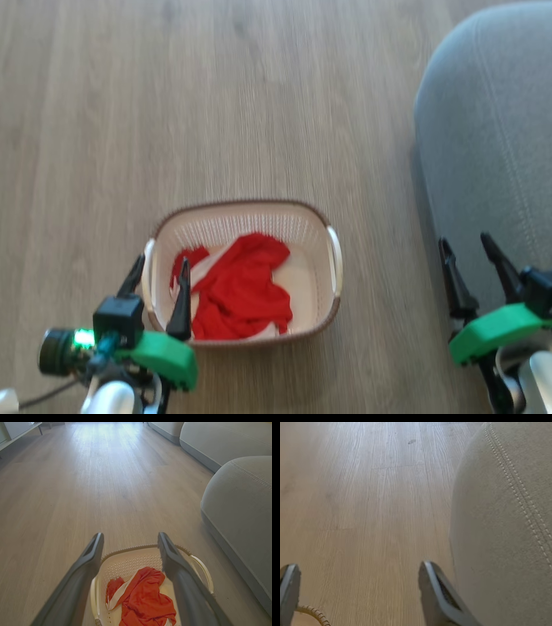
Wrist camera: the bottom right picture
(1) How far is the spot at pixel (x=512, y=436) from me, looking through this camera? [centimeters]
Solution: Estimated at 37.3 centimeters.
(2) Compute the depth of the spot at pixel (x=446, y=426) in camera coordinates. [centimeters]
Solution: About 119.0 centimeters from the camera.
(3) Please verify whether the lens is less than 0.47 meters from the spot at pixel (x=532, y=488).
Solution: yes
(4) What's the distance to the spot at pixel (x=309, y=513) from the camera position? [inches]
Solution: Roughly 32.8 inches from the viewpoint.
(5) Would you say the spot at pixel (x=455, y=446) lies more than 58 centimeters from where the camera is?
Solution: yes
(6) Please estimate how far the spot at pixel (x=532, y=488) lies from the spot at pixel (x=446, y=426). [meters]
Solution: Roughly 0.957 meters.
